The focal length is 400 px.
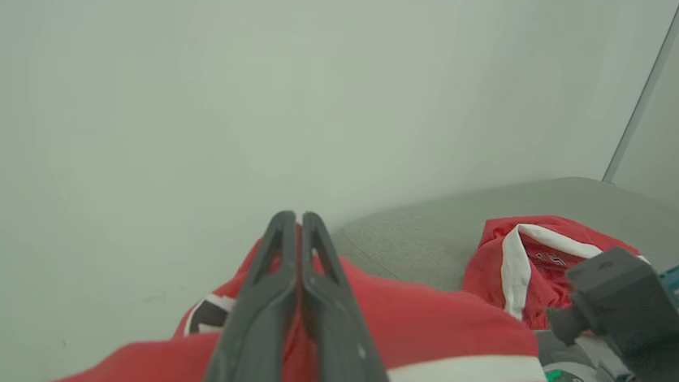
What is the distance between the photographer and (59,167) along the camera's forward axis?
1.405 ft

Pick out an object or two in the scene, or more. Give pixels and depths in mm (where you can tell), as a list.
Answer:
- red cloth (438, 324)
- grey cushion (421, 234): 659 mm

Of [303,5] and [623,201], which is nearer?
[303,5]

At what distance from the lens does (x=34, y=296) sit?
1.503 ft

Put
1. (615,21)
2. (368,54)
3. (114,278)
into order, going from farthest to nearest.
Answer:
(615,21)
(368,54)
(114,278)

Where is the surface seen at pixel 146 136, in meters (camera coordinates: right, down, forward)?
(-0.244, -0.070, 0.482)

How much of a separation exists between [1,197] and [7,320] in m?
0.173

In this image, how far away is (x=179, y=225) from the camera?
55.7cm

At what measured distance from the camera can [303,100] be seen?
61.4 cm

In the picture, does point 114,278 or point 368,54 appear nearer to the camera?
point 114,278

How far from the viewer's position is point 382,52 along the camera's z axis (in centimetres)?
67.3

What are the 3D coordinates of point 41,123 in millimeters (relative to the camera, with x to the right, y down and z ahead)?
(-328, -76, 401)

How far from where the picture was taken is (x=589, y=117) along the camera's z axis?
127.9cm

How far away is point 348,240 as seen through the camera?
2.122ft

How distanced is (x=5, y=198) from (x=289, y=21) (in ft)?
1.373

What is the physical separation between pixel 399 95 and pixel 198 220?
416 millimetres

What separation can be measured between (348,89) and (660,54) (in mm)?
1244

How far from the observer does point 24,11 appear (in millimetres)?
360
